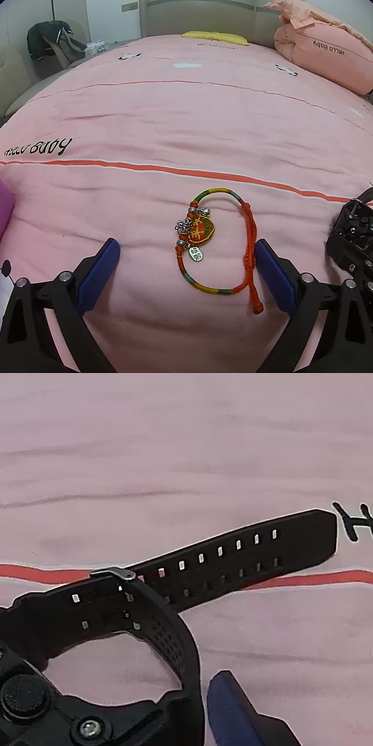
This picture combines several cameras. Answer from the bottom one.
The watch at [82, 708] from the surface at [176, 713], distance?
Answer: 19 millimeters
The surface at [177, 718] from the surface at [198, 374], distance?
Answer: 213 millimeters
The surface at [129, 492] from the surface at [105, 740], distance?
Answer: 113 millimeters
